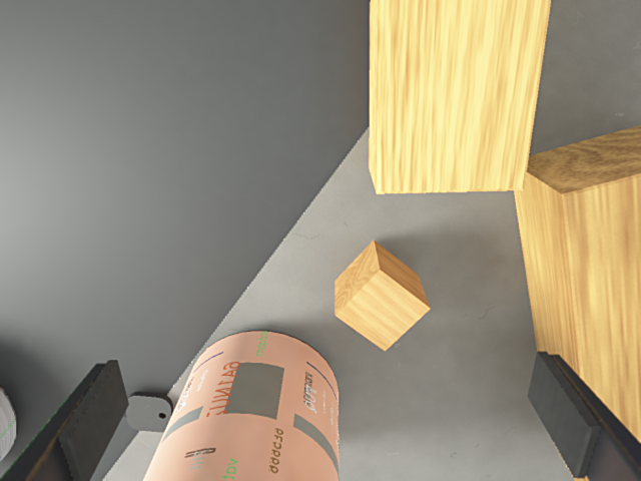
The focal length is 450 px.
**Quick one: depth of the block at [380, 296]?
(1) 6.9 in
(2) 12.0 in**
1

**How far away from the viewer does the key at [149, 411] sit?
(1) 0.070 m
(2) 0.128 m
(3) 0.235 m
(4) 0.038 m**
3

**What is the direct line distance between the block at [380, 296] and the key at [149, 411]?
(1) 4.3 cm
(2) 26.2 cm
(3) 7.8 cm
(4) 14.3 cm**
4

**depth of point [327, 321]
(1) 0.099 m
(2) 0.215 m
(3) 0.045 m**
2

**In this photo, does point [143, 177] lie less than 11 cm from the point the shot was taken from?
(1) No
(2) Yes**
1

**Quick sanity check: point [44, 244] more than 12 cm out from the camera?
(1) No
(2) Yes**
2

